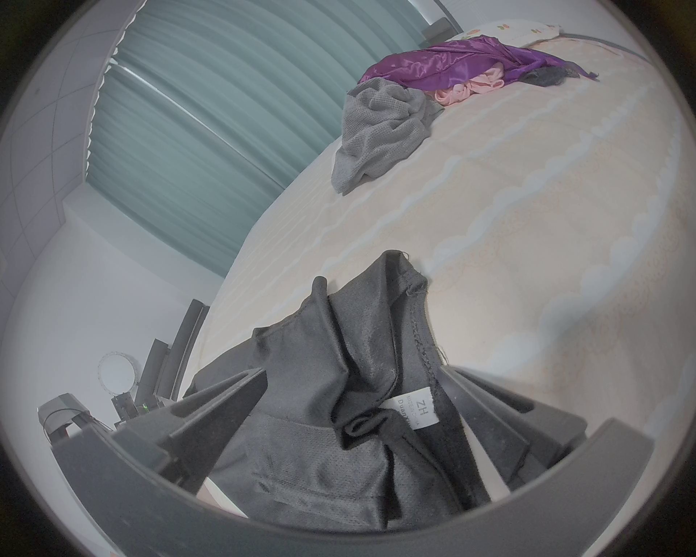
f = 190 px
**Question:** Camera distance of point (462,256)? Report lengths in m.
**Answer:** Depth: 0.110 meters.

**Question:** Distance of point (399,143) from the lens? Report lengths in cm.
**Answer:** Roughly 21.3 centimeters.

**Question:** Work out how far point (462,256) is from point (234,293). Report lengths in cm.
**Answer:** It comes to 61.8 centimeters.

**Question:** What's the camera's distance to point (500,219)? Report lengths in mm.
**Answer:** About 99 millimeters.

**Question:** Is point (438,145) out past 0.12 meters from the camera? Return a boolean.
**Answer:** true

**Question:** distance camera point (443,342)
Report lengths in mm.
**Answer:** Looks like 94 millimeters.

